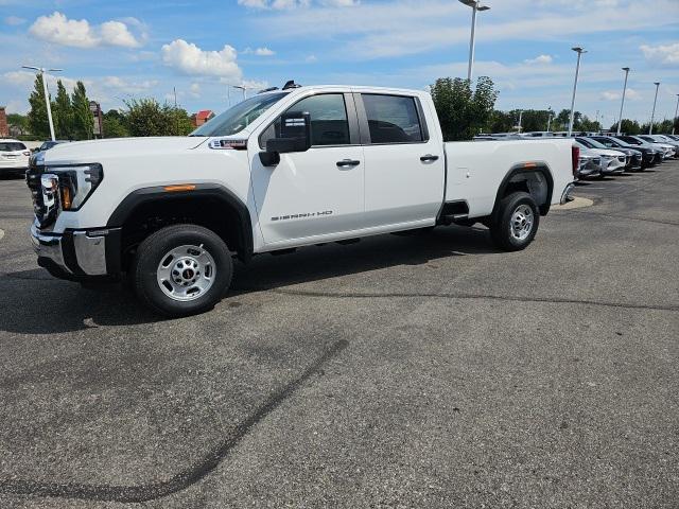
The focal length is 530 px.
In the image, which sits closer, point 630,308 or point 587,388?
point 587,388

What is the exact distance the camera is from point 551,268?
6.43 meters

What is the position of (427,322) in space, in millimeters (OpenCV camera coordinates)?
(756, 591, 4590)

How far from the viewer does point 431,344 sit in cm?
414

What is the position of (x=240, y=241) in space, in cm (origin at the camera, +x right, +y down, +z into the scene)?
(-91, -12, 490)

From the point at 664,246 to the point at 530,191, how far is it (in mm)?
2218

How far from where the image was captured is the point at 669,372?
3.67 meters

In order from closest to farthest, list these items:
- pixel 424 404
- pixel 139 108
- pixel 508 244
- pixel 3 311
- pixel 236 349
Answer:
pixel 424 404
pixel 236 349
pixel 3 311
pixel 508 244
pixel 139 108

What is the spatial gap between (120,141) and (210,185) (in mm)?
975

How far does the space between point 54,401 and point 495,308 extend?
12.1ft

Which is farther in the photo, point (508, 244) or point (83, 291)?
point (508, 244)

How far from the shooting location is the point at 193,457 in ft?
9.00

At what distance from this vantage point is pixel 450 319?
467cm

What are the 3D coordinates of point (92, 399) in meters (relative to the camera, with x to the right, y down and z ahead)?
(-1.55, 0.91, 3.34)

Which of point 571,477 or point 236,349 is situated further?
point 236,349

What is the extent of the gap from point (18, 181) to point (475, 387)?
71.5 ft

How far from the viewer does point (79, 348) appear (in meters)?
4.11

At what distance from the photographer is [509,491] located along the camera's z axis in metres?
2.47

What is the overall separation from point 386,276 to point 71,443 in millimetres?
3846

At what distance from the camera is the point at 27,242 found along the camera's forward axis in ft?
26.8

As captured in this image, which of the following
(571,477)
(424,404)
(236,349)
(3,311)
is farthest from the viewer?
(3,311)

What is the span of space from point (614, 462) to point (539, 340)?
5.17 ft

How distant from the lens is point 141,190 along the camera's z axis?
13.8ft
